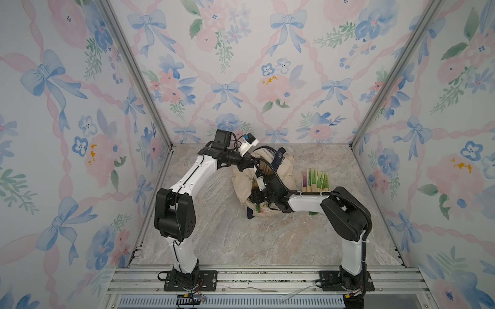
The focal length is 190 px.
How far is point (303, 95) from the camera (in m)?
1.014
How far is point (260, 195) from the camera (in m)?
0.866
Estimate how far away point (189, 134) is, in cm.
121.3
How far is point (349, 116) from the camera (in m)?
1.110
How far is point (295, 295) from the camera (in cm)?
72.8
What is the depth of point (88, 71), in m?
0.640
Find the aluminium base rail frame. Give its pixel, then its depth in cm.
(238, 288), 74.7 cm
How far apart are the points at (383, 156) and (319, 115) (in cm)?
39.5
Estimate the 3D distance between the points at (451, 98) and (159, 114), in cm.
128.2
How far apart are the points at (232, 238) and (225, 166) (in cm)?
33.5
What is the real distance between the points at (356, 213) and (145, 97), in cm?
104.6
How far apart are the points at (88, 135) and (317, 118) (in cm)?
106.5
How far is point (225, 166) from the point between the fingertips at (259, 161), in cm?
15.0
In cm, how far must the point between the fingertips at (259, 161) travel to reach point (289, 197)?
20.9
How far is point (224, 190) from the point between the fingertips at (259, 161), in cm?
30.0
